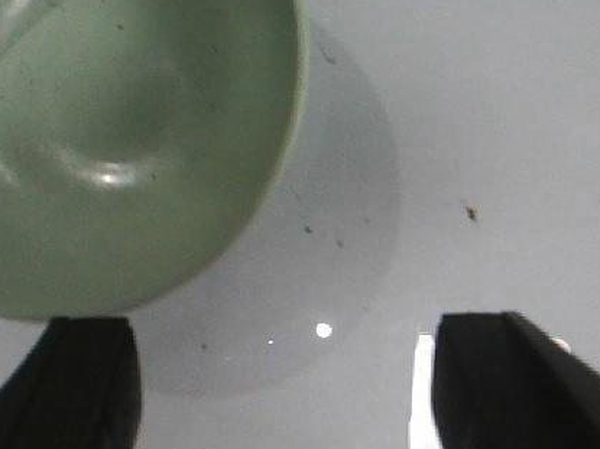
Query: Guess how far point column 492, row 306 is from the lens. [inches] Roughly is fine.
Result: roughly 9in
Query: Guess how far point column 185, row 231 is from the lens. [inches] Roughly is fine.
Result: roughly 9in
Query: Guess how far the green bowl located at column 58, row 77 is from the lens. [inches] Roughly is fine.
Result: roughly 10in
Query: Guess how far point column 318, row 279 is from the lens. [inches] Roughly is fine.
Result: roughly 9in
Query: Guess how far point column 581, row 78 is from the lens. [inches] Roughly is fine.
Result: roughly 9in
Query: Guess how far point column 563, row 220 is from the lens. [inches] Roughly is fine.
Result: roughly 9in
